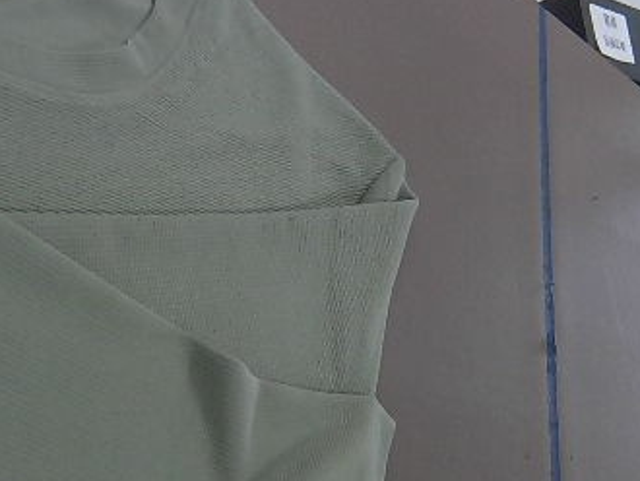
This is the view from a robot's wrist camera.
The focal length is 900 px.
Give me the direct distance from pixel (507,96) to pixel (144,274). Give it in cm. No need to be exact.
About 36 centimetres
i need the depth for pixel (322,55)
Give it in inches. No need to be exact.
About 20 inches
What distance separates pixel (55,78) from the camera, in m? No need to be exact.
About 0.37 metres
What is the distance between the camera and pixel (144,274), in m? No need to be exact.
About 0.38 metres
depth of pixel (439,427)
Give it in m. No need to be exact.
About 0.52 metres
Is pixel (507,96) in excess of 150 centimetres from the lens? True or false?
False
